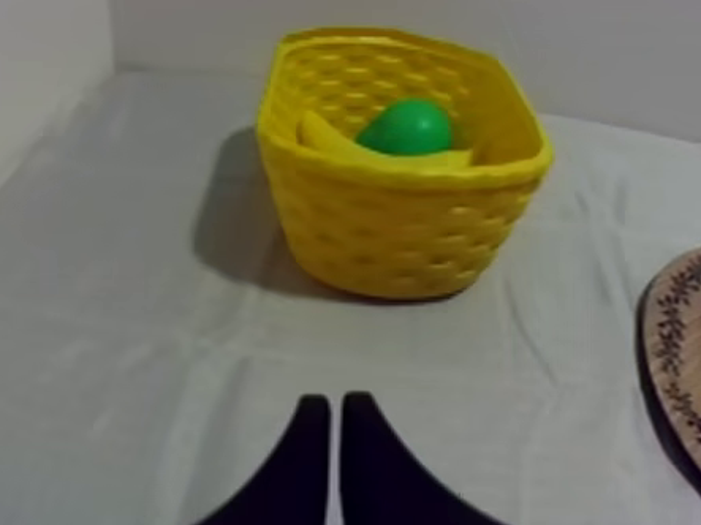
1. How far does the surface at [328, 78] lie from the point of view of this shot?
[A] 5 inches
[B] 10 inches
[C] 44 inches
[D] 21 inches
D
2. depth of the surface at [219, 345]
[A] 15 inches
[B] 33 inches
[C] 7 inches
A
3. How far away from the viewer does the surface at [48, 336] sit?
[A] 15 inches
[B] 8 inches
[C] 55 inches
[D] 29 inches
A
